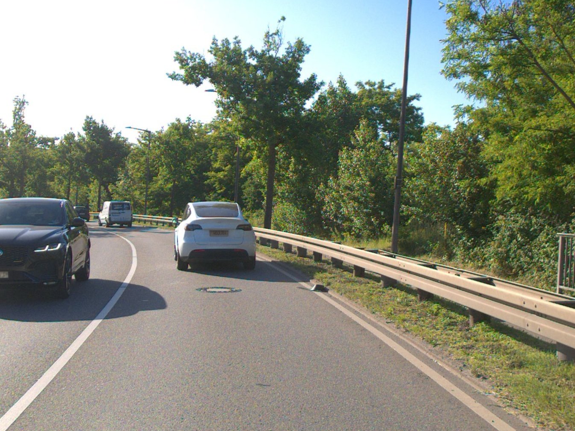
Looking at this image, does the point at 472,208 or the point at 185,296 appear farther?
the point at 472,208

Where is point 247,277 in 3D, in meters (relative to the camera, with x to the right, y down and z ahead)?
(-0.87, 1.29, 15.06)

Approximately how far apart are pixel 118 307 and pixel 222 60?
1882 centimetres

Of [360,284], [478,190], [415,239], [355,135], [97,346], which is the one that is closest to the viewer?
[97,346]

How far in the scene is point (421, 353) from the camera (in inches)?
288

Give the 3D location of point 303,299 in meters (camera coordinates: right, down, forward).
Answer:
(0.26, 1.32, 11.40)

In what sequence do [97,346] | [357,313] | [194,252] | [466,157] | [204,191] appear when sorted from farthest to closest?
[204,191], [466,157], [194,252], [357,313], [97,346]

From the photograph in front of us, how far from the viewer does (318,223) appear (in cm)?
3782

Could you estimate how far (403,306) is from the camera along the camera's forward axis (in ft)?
32.5

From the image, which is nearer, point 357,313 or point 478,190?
point 357,313

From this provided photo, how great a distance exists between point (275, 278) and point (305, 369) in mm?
8219

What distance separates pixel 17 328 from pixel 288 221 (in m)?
31.9

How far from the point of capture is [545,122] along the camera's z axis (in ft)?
50.1

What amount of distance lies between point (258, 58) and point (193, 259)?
44.3ft

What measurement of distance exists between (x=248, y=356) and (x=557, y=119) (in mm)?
10196

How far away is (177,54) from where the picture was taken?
26161mm

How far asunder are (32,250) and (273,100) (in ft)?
50.4

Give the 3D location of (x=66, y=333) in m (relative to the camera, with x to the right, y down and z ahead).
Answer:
(-2.70, 1.37, 8.33)

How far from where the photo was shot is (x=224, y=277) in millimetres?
15212

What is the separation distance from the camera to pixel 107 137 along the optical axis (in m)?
70.3

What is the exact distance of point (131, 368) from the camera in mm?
6567

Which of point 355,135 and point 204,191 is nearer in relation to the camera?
point 355,135

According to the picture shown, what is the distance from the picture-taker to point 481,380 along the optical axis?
609 cm
